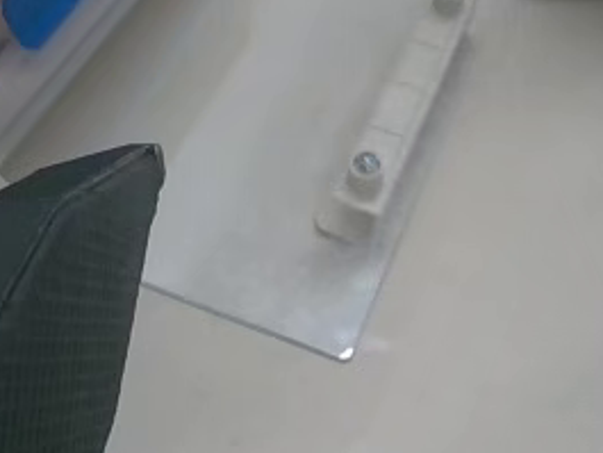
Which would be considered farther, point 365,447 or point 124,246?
point 365,447

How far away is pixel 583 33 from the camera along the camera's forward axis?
0.369 m

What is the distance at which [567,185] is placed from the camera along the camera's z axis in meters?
0.326

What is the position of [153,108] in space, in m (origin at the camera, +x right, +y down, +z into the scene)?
(-0.056, -0.045, 0.347)

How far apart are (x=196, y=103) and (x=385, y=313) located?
0.112 meters

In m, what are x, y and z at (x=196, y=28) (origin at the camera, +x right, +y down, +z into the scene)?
(-0.043, -0.082, 0.371)

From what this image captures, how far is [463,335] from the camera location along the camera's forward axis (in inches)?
11.65

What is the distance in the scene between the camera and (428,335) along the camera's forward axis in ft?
0.972

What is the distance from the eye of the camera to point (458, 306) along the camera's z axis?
30.1cm

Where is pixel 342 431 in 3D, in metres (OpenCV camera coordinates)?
(0.013, 0.062, 0.281)

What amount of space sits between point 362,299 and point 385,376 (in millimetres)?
28

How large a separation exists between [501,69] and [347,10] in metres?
0.072

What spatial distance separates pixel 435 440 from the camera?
0.278 meters

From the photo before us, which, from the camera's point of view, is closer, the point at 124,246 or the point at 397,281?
the point at 124,246

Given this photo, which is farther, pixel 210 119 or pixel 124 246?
pixel 210 119

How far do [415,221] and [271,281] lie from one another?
0.055 meters

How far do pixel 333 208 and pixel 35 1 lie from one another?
4.80 inches

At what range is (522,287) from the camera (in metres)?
0.304

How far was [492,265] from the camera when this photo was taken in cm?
30.9

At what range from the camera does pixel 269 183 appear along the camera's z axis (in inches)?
12.98

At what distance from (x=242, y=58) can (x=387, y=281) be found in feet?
0.380
